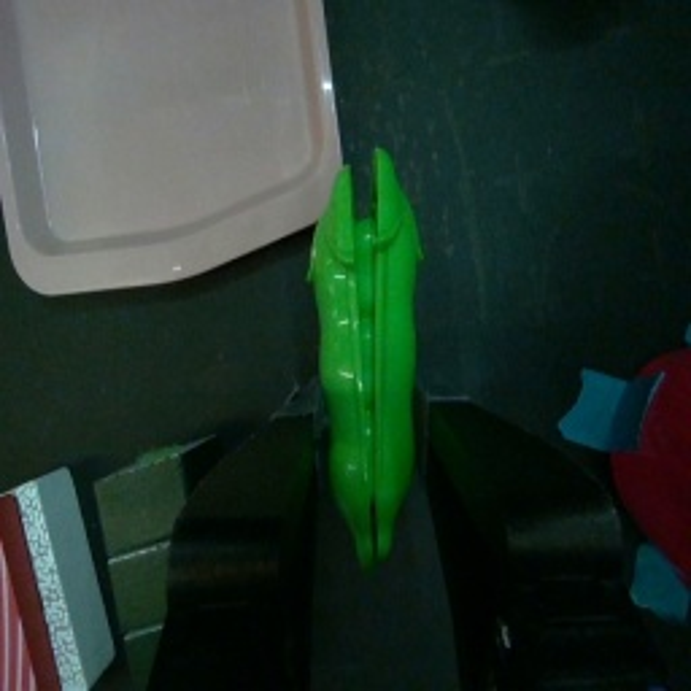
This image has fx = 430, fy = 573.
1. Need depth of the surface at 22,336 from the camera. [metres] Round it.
Approx. 0.18 m
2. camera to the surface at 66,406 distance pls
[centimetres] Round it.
Approx. 18 cm
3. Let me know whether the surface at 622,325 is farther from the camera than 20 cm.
No
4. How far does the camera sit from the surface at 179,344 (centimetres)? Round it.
Approx. 18 cm
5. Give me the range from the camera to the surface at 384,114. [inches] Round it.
Approx. 7 in
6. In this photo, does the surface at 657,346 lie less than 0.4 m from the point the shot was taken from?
Yes
